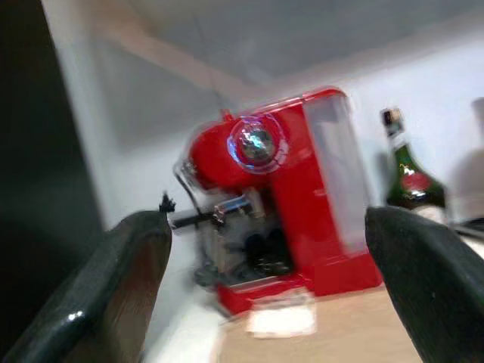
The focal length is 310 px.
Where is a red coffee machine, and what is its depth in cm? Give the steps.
Pixel: (281, 160)
Endpoints: (250, 111), (285, 290)
Size in pixels = sqrt((285 - 250)**2 + (290 - 111)**2) = 182 px
True size ~ 25.8 cm
Depth = focal length * true size / size in pixels = 310 * 25.8 / 182 = 43.9 cm
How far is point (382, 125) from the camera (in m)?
0.632
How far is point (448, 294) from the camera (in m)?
0.062
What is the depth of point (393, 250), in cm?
8.2
